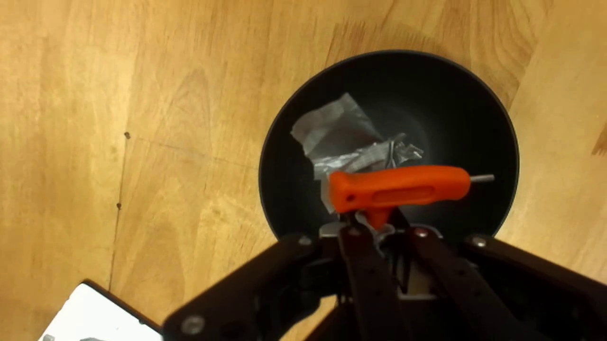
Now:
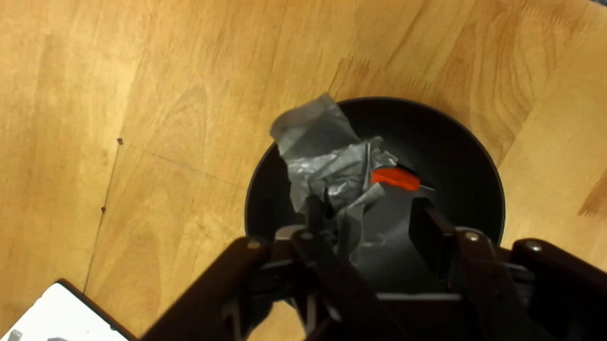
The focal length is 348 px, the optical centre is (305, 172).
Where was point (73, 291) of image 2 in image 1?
[99, 290]
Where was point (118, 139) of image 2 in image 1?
[125, 133]
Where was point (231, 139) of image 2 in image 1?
[235, 119]
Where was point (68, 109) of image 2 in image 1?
[73, 109]
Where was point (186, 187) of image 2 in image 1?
[197, 173]
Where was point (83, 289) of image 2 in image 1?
[108, 287]
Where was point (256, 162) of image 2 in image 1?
[263, 138]
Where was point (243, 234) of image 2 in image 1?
[260, 214]
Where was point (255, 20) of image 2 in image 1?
out of view
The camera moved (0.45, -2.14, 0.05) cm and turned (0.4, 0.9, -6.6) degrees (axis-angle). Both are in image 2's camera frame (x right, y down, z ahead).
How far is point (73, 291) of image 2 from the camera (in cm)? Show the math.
In image 1: (99, 290)
Lens distortion: small
Corrected for the turn = (99, 290) rotated by (-0.4, -0.9, 6.6) degrees = (79, 269)
Parallax in y = 269 - 291 = -22 px
Pixels from centre = 269 - 172 = 97 px
Depth = (focal length * move down - pixels from centre * move ahead) / parallax = (348 * (-2.14) - 97 * 0.05) / (-22) = (-744.72 - 4.85) / (-22) = -749.57 / (-22) = 34.1 cm
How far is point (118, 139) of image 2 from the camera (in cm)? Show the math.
In image 1: (125, 133)
Lens distortion: small
Corrected for the turn = (125, 133) rotated by (-0.4, -0.9, 6.6) degrees = (124, 114)
Parallax in y = 114 - 139 = -25 px
Pixels from centre = 114 - 172 = -58 px
Depth = (focal length * move down - pixels from centre * move ahead) / parallax = (348 * (-2.14) - (-58) * 0.05) / (-25) = (-744.72 - (-2.9)) / (-25) = -741.82 / (-25) = 29.7 cm
